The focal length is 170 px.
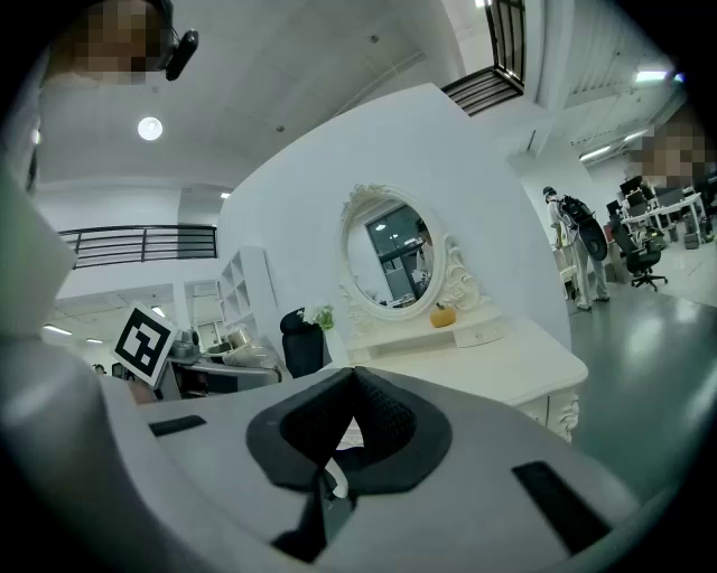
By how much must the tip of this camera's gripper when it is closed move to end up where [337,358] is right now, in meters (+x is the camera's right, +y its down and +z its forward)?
(-0.087, 0.287, 0.621)

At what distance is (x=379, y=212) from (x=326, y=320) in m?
0.591

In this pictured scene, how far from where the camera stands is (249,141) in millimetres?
2613

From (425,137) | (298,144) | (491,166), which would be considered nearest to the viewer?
(491,166)

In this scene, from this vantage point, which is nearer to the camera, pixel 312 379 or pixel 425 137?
pixel 312 379

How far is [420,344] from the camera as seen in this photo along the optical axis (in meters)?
0.703

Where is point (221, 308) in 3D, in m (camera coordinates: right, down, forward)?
(-1.722, 0.307, 1.777)

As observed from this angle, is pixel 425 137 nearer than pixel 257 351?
No

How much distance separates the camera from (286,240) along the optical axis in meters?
1.355

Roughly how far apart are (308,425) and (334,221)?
108.0 centimetres

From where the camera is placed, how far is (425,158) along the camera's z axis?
666mm

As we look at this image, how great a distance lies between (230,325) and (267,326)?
76.8 cm

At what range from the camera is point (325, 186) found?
3.446 ft

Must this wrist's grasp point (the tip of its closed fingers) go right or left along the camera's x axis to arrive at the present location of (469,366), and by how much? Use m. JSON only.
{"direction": "right", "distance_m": 0.334}

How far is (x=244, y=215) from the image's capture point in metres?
1.887

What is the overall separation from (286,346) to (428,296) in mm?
1193

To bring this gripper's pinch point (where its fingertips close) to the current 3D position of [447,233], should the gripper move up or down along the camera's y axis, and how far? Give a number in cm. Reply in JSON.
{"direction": "up", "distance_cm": 26.8}

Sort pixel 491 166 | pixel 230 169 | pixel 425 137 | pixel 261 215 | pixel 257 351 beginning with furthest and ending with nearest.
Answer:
pixel 230 169 > pixel 261 215 > pixel 425 137 > pixel 491 166 > pixel 257 351

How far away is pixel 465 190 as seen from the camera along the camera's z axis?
59.7 cm

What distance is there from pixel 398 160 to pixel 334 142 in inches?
22.13

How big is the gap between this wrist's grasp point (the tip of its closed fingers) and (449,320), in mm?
585

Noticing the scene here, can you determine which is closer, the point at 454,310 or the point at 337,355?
the point at 454,310

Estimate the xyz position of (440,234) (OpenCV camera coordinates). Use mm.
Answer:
(339, -204, 643)

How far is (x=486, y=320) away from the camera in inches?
18.62

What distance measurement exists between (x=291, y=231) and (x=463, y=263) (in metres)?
1.235

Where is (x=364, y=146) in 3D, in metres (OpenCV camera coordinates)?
(0.037, -0.818, 0.841)

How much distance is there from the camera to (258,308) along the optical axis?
1347 mm
